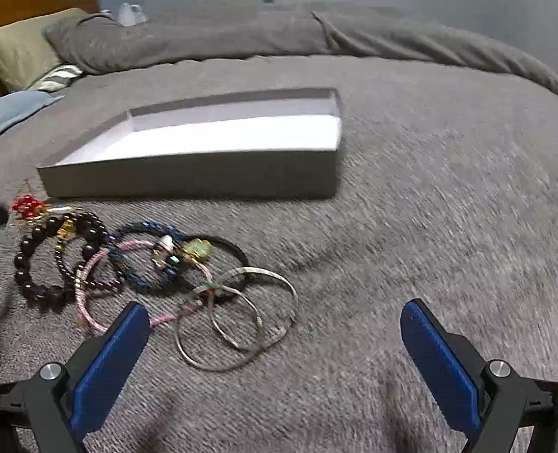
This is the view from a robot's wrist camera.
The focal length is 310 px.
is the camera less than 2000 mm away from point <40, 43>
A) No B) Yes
B) Yes
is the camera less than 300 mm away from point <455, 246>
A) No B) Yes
B) Yes
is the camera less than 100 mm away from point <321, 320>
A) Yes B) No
B) No
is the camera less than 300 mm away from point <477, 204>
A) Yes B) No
A) Yes
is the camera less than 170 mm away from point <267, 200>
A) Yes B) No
B) No
